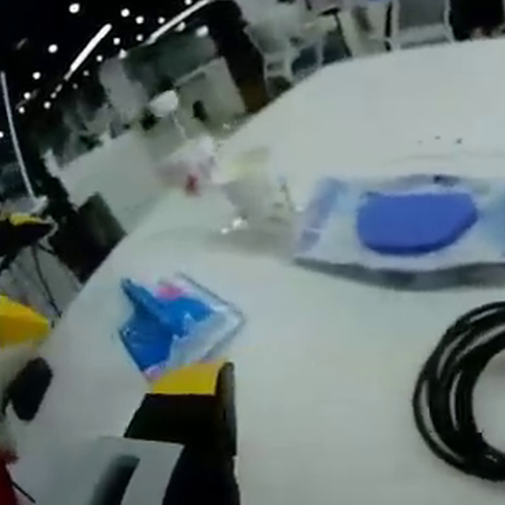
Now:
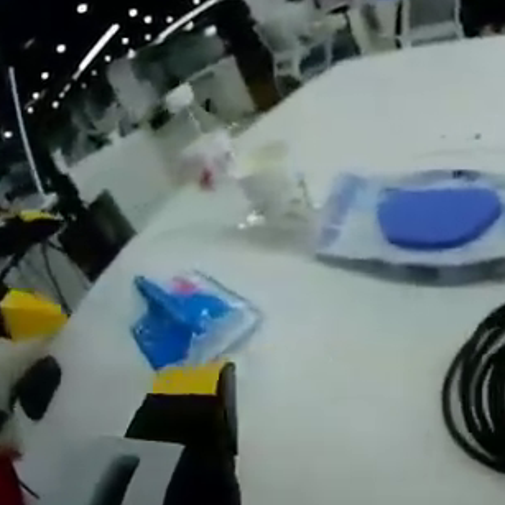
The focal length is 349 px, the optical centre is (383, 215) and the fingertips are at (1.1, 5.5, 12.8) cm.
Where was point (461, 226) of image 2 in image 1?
[438, 230]
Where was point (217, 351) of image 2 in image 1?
[201, 353]
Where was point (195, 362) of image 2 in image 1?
[178, 364]
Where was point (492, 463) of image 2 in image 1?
[461, 464]
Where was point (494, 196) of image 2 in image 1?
[471, 201]
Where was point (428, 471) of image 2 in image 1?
[404, 473]
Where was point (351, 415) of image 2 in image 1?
[328, 417]
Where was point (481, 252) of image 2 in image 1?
[456, 257]
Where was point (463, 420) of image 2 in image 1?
[432, 423]
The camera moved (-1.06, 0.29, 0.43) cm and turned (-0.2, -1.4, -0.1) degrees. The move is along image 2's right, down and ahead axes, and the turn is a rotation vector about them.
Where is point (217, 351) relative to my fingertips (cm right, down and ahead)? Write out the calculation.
Match in image 1: (201, 353)
Lens distortion: too large to triangulate
Estimated depth: about 23.2 cm
Right of the camera: about -12.7 cm
Down from the camera: about 10.4 cm
Offset = (right, down, depth) - fingertips = (-12.7, 10.4, 23.2) - (1.1, 5.5, 12.8) = (-13.8, 4.9, 10.4) cm
Between the fingers? no
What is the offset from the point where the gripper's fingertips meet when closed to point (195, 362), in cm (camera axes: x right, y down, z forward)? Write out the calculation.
Match in image 1: (178, 364)
Lens distortion: too large to triangulate
Estimated depth: about 21.4 cm
Right of the camera: about -13.9 cm
Down from the camera: about 10.9 cm
Offset = (right, down, depth) - fingertips = (-13.9, 10.9, 21.4) - (1.1, 5.5, 12.8) = (-15.0, 5.4, 8.6) cm
Between the fingers? no
